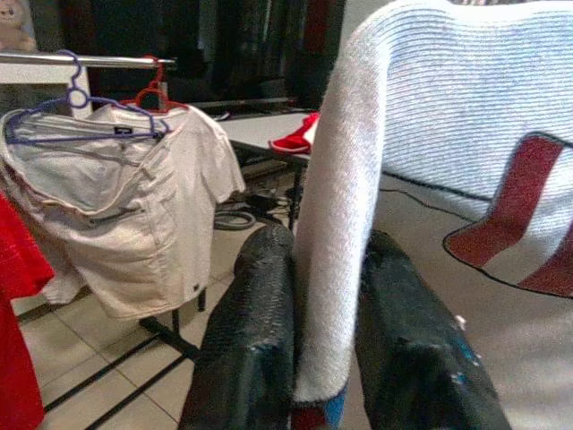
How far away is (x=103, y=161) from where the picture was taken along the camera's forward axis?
79.7 centimetres

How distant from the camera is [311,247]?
0.232ft

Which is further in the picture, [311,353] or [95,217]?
[95,217]

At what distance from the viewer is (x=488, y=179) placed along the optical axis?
0.281 ft

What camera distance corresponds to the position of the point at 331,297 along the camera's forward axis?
0.218 feet

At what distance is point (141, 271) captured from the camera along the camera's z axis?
836 mm

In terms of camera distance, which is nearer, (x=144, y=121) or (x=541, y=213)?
(x=541, y=213)

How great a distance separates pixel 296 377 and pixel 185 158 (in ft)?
2.94

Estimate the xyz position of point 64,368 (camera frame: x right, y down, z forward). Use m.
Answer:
(-0.626, 0.416, 1.003)

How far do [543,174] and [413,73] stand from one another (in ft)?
0.14

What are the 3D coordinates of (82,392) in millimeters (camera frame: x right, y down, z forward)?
(-542, 456, 948)

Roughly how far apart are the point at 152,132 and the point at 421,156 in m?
0.79

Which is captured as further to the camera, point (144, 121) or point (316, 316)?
point (144, 121)

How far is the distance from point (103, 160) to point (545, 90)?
0.86 meters

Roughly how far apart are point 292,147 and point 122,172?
1.288 ft

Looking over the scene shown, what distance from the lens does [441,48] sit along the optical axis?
0.07 meters

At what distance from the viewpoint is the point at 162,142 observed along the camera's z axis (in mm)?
788

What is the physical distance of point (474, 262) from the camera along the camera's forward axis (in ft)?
0.31

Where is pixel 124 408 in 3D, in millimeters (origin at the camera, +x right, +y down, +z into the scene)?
(-424, 487, 926)

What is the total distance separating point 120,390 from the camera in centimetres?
96.6
